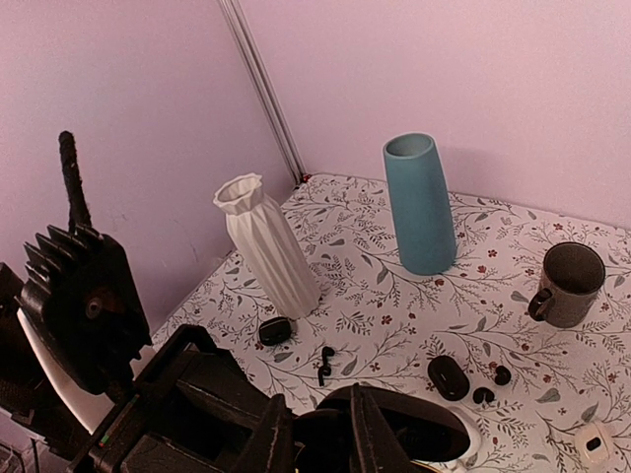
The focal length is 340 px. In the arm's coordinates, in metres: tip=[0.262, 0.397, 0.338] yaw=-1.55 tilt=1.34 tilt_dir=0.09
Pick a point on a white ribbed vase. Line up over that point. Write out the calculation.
White ribbed vase: at (259, 231)
Spot straight below the gripper: (324, 410)
Offset right in the picture: about -0.120 m
Offset up in the picture: about 0.300 m
Picture right, in the arm's axes = (cos(yaw), sin(yaw)) = (cos(-1.55), sin(-1.55)) = (0.021, -1.000)
Picture up, in the arm's axes = (-sin(yaw), cos(yaw)) = (1.000, 0.021)
Move = offset right * picture right + offset up * picture up = -0.120 * (0.021, -1.000) + 0.300 * (1.000, 0.021) = (0.297, 0.126) m
Target = tip + move = (0.262, 0.397) + (0.297, 0.126) = (0.559, 0.523) m
Length of the move = sqrt(0.297^2 + 0.126^2) = 0.323 m
Lined up before moving (within 0.02 m)? 0.323 >= 0.02, so no
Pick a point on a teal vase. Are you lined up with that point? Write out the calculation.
Teal vase: at (417, 187)
Spot straight below the gripper: (324, 410)
Offset right in the picture: about 0.090 m
Offset up in the picture: about 0.327 m
Picture right, in the arm's axes = (cos(yaw), sin(yaw)) = (cos(-1.55), sin(-1.55)) = (0.021, -1.000)
Picture up, in the arm's axes = (-sin(yaw), cos(yaw)) = (1.000, 0.021)
Move = offset right * picture right + offset up * picture up = 0.090 * (0.021, -1.000) + 0.327 * (1.000, 0.021) = (0.329, -0.083) m
Target = tip + move = (0.262, 0.397) + (0.329, -0.083) = (0.591, 0.314) m
Length of the move = sqrt(0.329^2 + (-0.083)^2) = 0.339 m
Lined up (within 0.02 m)? 0.339 >= 0.02, so no
